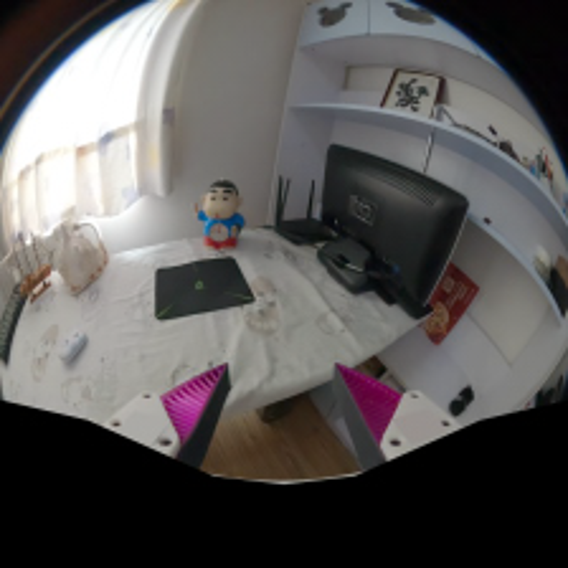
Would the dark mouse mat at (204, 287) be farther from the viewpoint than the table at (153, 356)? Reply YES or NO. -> YES
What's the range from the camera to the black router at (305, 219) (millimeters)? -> 945 mm
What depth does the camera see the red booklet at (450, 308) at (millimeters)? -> 676 mm
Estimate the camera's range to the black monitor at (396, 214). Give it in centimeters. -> 50 cm
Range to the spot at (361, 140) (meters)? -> 0.79 m
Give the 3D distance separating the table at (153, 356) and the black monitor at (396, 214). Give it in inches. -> 26 in
